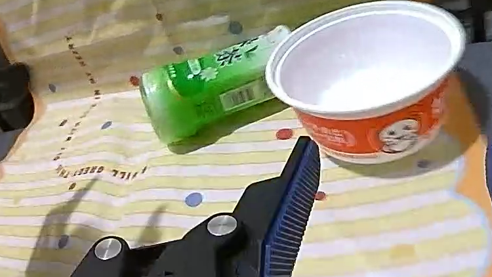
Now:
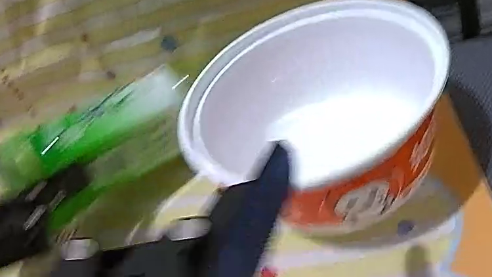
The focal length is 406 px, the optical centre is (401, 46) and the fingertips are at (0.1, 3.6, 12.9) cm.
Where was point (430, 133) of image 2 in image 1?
[445, 94]
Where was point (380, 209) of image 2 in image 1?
[408, 145]
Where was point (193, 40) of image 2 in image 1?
[257, 26]
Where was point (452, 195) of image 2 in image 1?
[458, 145]
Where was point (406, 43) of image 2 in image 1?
[429, 33]
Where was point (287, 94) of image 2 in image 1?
[337, 66]
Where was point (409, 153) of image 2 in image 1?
[431, 102]
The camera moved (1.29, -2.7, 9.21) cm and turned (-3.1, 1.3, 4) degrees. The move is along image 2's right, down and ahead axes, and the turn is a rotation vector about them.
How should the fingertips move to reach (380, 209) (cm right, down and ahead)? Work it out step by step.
In image 1: (408, 145)
Lens distortion: too large to triangulate
Depth by eye ~ 18.4 cm
Right of the camera ~ -1.0 cm
Down from the camera ~ 7.9 cm
Offset = (right, down, depth) - fingertips = (-1.0, 7.9, 18.4) - (0.1, 3.6, 12.9) = (-1.1, 4.3, 5.5) cm
Is that point where the fingertips would close? no
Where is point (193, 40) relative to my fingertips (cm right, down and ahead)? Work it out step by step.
In image 1: (257, 26)
Lens distortion: too large to triangulate
Depth by eye ~ 31.6 cm
Right of the camera ~ -17.9 cm
Down from the camera ~ -0.5 cm
Offset = (right, down, depth) - fingertips = (-17.9, -0.5, 31.6) - (0.1, 3.6, 12.9) = (-18.0, -4.1, 18.7) cm
Is that point where the fingertips would close? no
